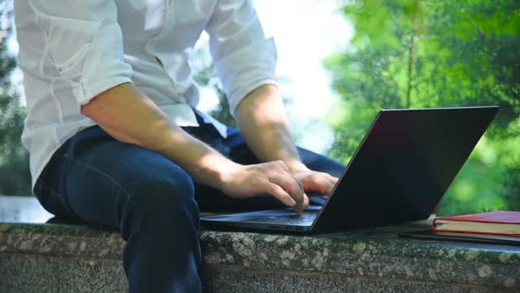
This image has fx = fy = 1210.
1. Where along the depth axis is the black laptop, counting from the camera (m)? Digits only.
1.93
